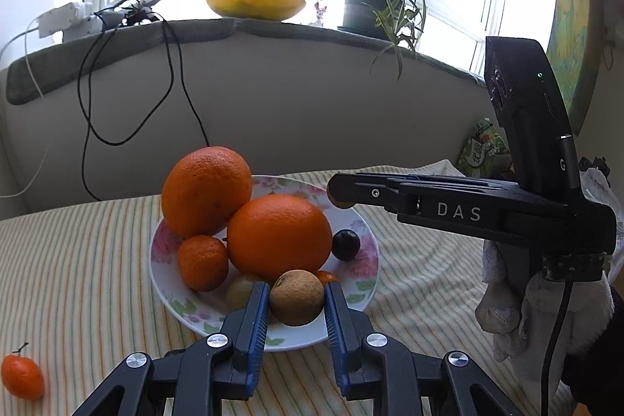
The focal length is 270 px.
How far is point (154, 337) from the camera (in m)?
0.159
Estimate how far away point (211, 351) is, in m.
0.072
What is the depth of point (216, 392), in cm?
6.2
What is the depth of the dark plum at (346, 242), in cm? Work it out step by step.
Physical span ≈ 2.5 cm
Endpoints: (345, 261), (347, 228)
Span in the image = √((347 - 345)² + (261 - 228)²) = 33 px
Distance from the camera = focal length · physical span / span in the image = 270 · 2.5 / 33 = 20.5 cm
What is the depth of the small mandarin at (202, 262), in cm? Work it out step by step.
Physical span ≈ 3.7 cm
Endpoints: (198, 235), (208, 291)
Span in the image = √((208 - 198)² + (291 - 235)²) = 57 px
Distance from the camera = focal length · physical span / span in the image = 270 · 3.7 / 57 = 17.5 cm
